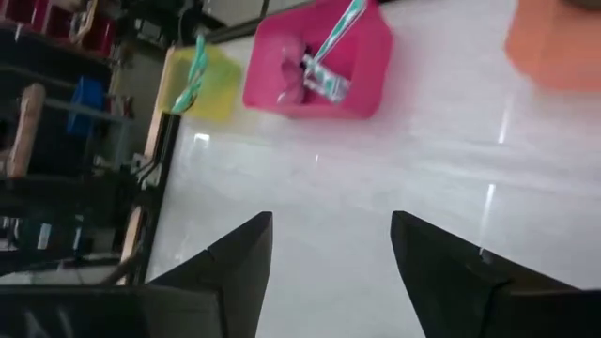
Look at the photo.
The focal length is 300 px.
How much further along its pointing direction must the tool tip go to reach the level of the pink bin at x=358, y=59 in millimetres?
221

Relative to my fingertips, how far to the side is the pink bin at x=358, y=59 in millimetres? Use signs: + is right.
44

In the gripper's frame of reference, is the pink bin at x=358, y=59 up or down from the jaws' axis, and how much in millimetres? Use signs: + is up.
54

